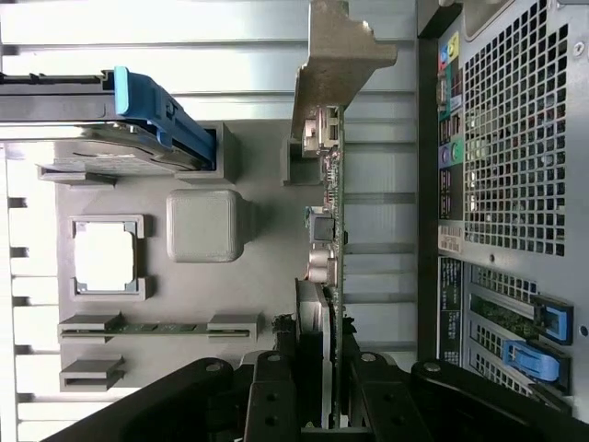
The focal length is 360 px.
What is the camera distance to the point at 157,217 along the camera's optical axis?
0.280 metres

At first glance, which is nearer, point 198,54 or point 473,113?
point 473,113

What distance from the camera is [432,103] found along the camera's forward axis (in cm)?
26.3

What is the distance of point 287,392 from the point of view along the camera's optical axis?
0.087 m

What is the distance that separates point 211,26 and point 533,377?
306 mm

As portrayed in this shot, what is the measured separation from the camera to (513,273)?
17.9 centimetres

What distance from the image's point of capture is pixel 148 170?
245 mm

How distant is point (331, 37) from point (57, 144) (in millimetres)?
115

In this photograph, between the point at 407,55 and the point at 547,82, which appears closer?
the point at 547,82

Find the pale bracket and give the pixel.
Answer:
[338, 55]

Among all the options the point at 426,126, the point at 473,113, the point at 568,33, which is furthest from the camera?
the point at 426,126

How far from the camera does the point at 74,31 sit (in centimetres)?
28.3

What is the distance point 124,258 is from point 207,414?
19.9cm

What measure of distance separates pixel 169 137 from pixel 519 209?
0.546 ft

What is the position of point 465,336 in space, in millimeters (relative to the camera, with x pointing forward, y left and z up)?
(267, -127, -82)

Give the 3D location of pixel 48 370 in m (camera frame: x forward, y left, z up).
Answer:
(0.294, 0.201, -0.119)

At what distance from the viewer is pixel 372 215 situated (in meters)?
0.283

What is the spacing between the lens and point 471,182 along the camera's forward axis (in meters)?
0.219
